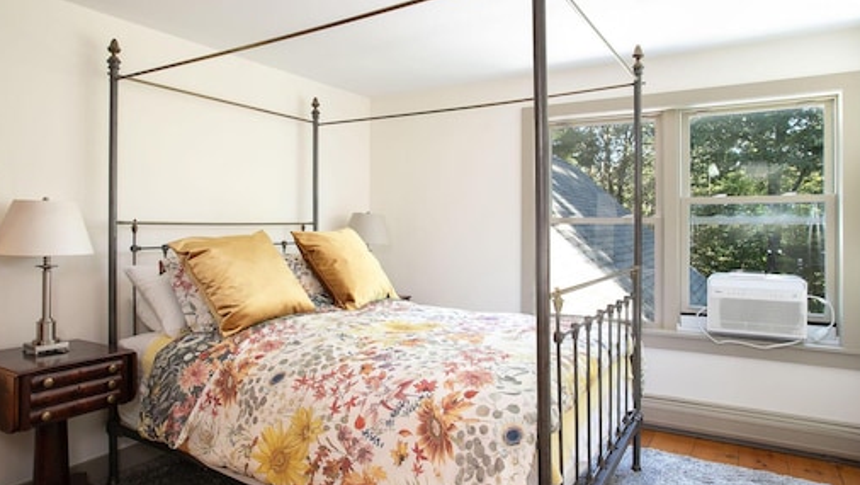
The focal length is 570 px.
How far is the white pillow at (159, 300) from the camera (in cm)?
261.1
